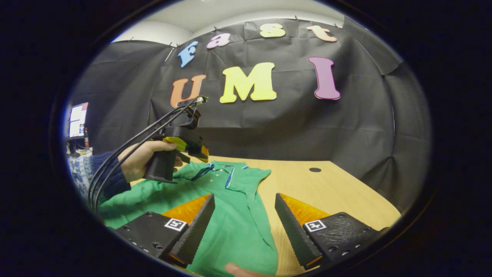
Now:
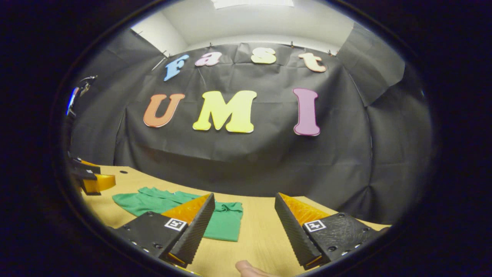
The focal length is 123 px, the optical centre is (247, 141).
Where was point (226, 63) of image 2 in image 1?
[237, 41]
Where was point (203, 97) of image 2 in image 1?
[223, 73]
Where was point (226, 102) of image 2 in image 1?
[246, 75]
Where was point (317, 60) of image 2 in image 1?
[326, 32]
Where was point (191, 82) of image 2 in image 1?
[208, 63]
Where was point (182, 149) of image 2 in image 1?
[212, 122]
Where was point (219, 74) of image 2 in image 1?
[234, 51]
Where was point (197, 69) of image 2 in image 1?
[210, 51]
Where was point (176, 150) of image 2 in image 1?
[207, 124]
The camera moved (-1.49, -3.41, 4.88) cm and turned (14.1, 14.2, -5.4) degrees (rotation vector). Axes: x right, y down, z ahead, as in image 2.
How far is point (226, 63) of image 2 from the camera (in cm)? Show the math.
Match in image 1: (237, 41)
Lens distortion: too large to triangulate
Depth ≈ 73.4 cm
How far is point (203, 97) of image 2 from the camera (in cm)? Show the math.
Match in image 1: (223, 73)
Lens distortion: too large to triangulate
Depth ≈ 69.0 cm
